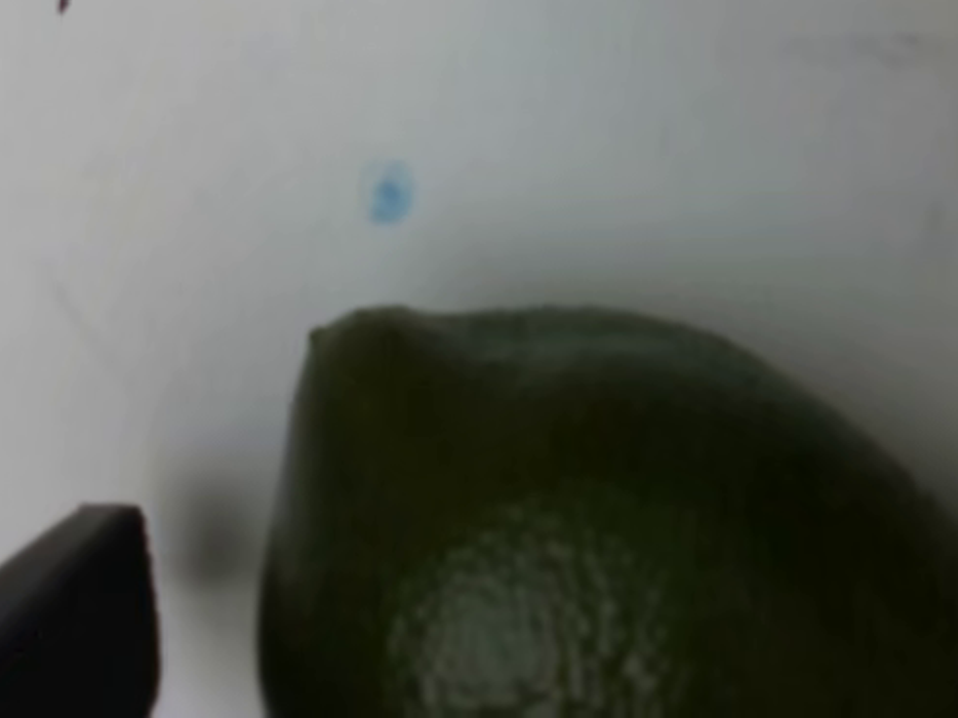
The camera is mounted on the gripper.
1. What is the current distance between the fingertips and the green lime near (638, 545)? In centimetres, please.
It measures 3.8 centimetres.
